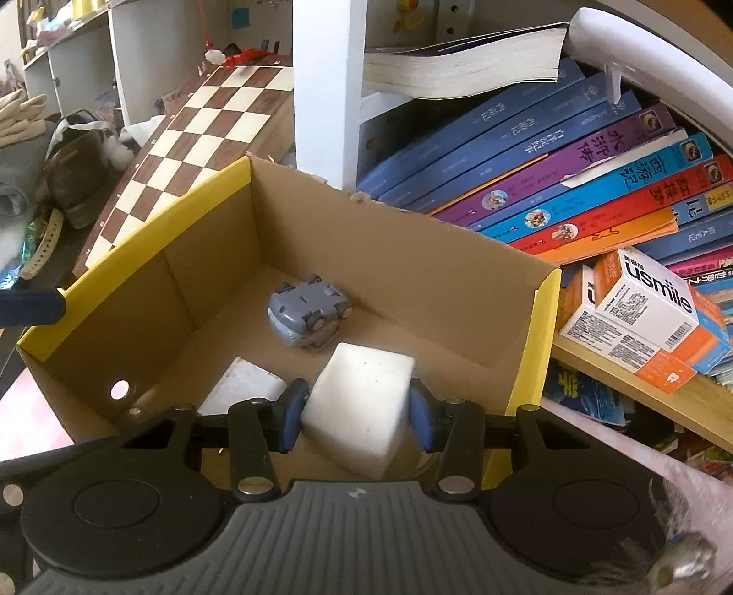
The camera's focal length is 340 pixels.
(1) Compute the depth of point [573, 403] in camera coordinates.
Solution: approx. 30.2 centimetres
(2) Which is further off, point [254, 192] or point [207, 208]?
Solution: point [254, 192]
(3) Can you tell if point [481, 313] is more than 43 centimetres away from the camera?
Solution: no
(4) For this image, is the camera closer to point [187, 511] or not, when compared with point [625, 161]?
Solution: yes
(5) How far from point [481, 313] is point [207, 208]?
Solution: approx. 20.7 centimetres
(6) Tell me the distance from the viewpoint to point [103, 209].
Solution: approx. 26.3 centimetres
